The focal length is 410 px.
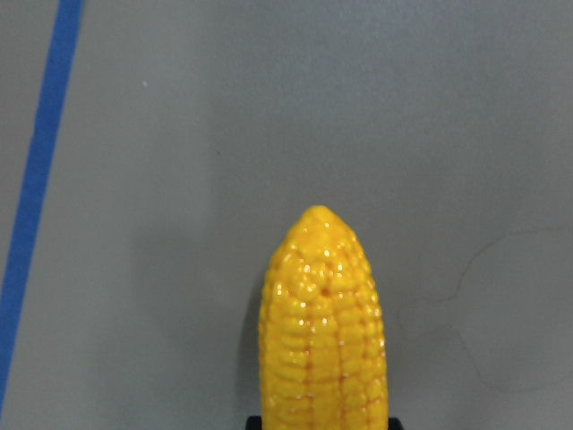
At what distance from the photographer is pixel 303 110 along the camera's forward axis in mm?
160

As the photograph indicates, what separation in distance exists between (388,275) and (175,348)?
0.094 metres

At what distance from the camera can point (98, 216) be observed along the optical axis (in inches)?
6.60

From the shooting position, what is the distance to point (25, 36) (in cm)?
15.9

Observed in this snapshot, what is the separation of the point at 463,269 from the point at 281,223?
0.075m

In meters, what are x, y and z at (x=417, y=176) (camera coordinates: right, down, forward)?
(0.051, -0.015, 0.162)

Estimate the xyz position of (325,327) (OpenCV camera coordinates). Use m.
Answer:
(0.012, 0.035, 0.128)

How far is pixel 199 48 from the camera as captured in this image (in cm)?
15.8

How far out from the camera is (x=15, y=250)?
170mm

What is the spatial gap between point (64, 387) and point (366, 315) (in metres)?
0.136

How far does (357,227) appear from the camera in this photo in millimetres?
165

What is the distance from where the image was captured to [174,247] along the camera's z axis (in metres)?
0.169

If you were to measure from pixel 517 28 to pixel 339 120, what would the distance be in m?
0.074

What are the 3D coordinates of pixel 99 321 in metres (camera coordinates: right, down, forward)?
(-0.079, 0.045, 0.173)

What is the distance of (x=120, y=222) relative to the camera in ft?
0.550

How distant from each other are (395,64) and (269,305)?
3.97 inches

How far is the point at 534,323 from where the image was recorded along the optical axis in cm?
16.9

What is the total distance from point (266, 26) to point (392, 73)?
0.051 meters
